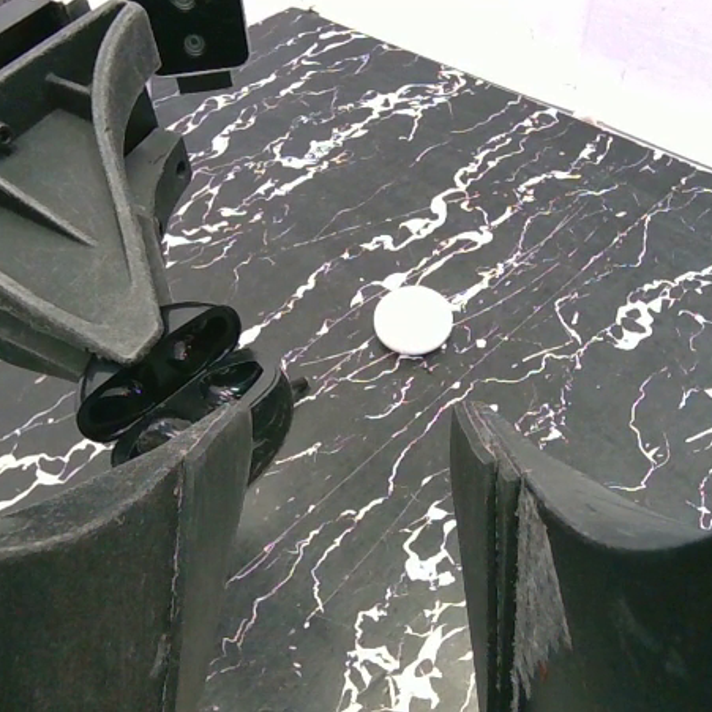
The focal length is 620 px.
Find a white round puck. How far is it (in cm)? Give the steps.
Position in the image: (411, 313)
Edges: (374, 321), (452, 321)
Size in pixels = 452 - 374 = 78 px
Actual size ≈ 4.9 cm
Distance = focal length × actual size / size in pixels = 620 × 4.9 / 78 = 38.9 cm
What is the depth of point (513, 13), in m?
0.574
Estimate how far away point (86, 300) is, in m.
0.148
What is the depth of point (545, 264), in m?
0.435
